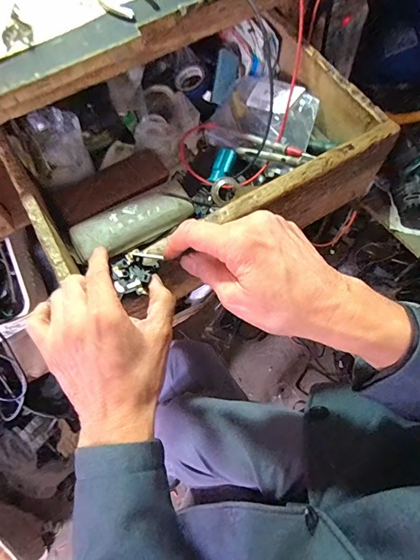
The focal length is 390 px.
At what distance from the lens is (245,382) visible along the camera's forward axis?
3.469 feet

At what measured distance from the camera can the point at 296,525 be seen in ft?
1.151

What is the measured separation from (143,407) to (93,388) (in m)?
0.041

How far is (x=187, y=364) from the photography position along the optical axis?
1.926 feet

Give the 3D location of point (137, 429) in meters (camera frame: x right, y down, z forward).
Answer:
(-0.054, 0.111, 0.285)

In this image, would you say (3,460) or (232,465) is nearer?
(232,465)

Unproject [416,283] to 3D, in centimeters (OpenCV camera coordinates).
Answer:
(46.0, 0.7, 88.7)

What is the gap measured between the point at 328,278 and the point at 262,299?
2.11 inches

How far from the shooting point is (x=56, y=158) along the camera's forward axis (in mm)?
470

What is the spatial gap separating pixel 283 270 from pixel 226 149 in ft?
0.943

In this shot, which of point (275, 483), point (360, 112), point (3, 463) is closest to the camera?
point (275, 483)

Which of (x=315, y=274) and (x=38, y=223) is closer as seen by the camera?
(x=315, y=274)

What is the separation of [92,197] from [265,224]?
0.886 ft

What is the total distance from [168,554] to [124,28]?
1.521ft

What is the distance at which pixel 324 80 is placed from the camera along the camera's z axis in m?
0.473

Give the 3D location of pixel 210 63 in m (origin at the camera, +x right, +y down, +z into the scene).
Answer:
(0.001, -0.301, 0.533)

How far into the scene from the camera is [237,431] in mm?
424

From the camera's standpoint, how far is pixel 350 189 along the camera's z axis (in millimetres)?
487

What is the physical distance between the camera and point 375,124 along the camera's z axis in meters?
0.442

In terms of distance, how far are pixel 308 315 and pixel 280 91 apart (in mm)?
345

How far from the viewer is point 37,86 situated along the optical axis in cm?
35.9

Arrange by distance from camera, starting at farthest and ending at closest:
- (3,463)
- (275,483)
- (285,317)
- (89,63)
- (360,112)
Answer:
(3,463), (360,112), (275,483), (89,63), (285,317)

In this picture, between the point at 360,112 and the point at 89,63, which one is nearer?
the point at 89,63
